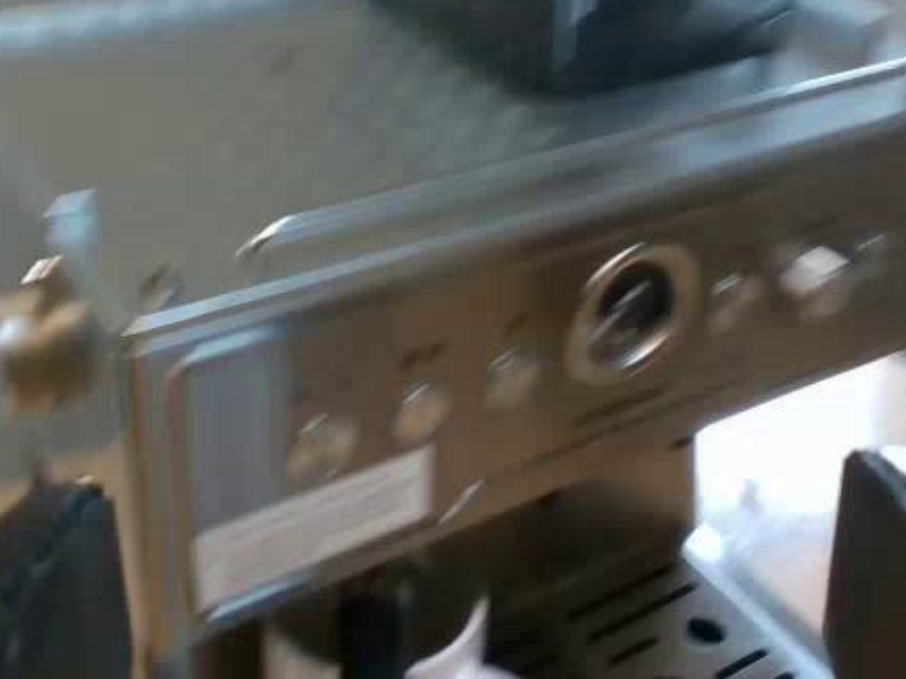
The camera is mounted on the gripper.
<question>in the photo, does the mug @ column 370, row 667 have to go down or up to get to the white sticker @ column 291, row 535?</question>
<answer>Up.</answer>
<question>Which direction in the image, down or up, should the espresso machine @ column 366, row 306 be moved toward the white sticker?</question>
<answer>Down.</answer>
